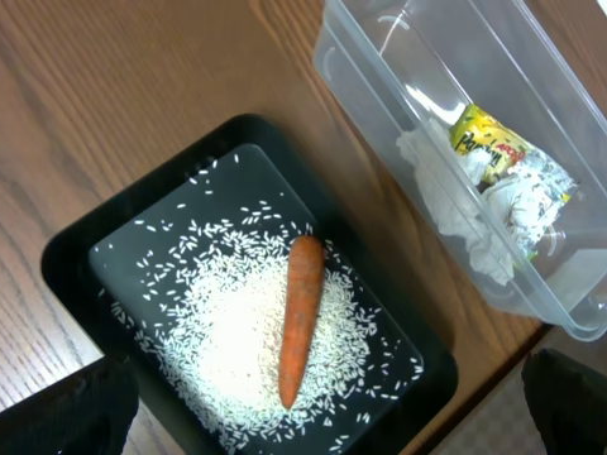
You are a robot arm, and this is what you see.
[request] my fingertips and the crumpled tissue near (452, 209): how far apart?
[reply] About 243 mm.
[request] quick check: the orange carrot near (300, 316) left or right of the tool tip
[reply] I'm going with left.
[request] Which is closer to the gripper's jaws: the yellow-green wrapper near (508, 157), or the black tray near (85, 253)?
[reply] The black tray is nearer.
[request] How far off is the orange carrot near (300, 316) from whoever took this picture?
[reply] 311 mm.
